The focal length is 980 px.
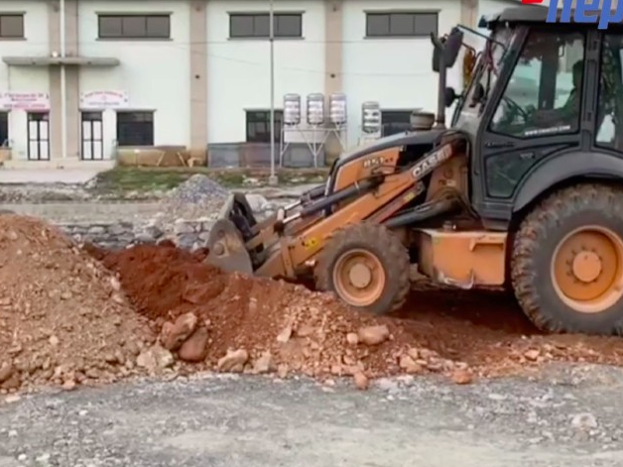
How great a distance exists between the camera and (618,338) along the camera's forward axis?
25.1 feet

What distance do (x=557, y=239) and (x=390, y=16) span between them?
94.1ft

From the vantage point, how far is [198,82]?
3521cm

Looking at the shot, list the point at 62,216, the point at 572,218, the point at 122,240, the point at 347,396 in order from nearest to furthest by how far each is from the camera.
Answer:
the point at 347,396 < the point at 572,218 < the point at 122,240 < the point at 62,216

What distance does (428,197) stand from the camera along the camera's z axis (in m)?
8.17

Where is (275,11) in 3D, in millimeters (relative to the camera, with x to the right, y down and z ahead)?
(-1314, -8065, 35253)

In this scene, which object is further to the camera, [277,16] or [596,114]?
[277,16]

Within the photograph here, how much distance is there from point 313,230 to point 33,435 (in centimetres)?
317

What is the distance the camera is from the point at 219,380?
6652mm

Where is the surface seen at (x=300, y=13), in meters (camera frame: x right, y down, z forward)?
(-0.41, -7.98, 35.18)

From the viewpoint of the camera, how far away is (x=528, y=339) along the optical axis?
24.7 feet

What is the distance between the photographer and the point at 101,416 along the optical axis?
5.89 metres

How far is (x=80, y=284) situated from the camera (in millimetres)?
7447

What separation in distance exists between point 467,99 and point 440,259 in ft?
5.24

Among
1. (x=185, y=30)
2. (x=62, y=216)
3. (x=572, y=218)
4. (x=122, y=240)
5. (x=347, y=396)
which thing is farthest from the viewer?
(x=185, y=30)

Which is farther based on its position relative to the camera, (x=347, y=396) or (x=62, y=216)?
(x=62, y=216)

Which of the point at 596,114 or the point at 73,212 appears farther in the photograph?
the point at 73,212

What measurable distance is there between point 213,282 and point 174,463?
2.66m

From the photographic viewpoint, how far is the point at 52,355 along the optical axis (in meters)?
6.70

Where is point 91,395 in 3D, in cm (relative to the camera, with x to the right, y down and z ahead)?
(-141, 104, 633)

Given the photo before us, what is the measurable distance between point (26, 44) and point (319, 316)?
3117cm

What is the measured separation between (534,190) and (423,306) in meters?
1.82

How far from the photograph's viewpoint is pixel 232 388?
649cm
